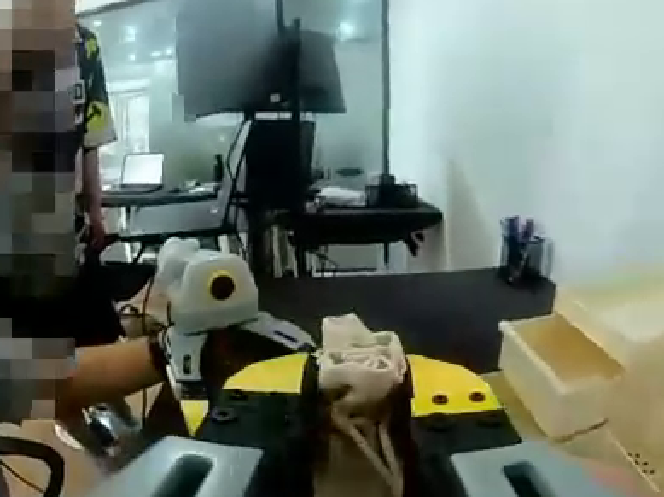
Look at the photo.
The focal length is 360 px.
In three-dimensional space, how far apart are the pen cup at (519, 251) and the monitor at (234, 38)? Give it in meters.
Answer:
0.779
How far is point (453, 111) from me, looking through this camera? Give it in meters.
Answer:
1.248
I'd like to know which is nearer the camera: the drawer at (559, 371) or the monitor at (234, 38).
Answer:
drawer
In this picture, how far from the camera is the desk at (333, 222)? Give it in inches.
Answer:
54.9
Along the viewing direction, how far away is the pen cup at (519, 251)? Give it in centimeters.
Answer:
69.4
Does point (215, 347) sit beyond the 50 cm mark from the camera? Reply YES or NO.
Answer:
NO
